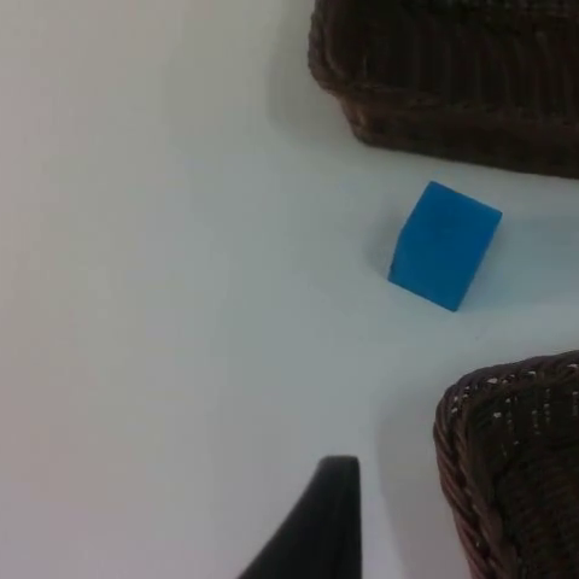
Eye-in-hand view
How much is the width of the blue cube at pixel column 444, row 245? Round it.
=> Somewhere near 2 inches.
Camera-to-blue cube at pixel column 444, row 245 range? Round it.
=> Estimated at 17 inches.
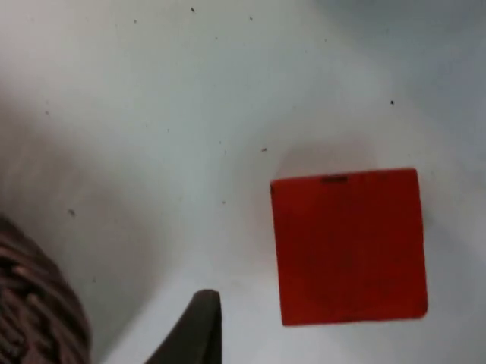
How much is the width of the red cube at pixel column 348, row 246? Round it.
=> Somewhere near 2 inches.
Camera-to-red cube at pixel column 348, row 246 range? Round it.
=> Estimated at 6 inches.
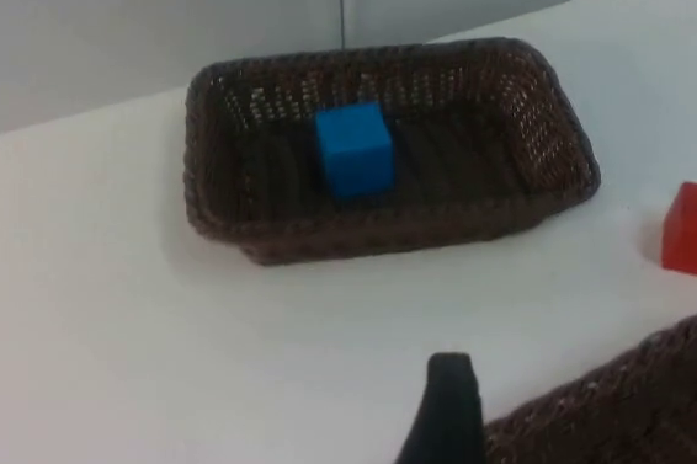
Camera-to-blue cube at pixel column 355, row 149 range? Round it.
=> Estimated at 22 inches.
